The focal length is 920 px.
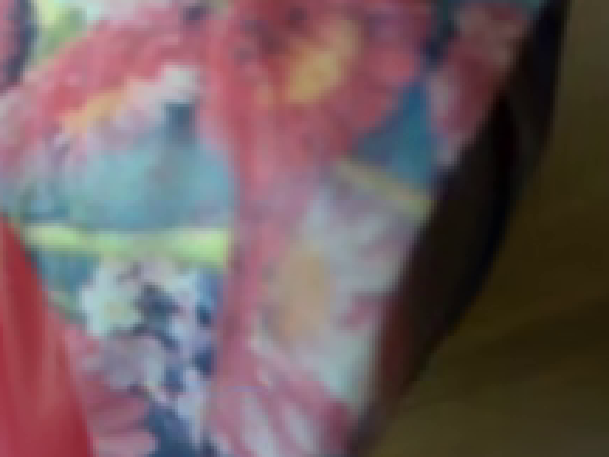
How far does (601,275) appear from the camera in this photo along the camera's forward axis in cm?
25.4

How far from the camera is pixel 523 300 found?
0.866ft

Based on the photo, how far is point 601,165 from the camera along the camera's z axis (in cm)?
25.4

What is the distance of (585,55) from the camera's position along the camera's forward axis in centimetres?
25.7
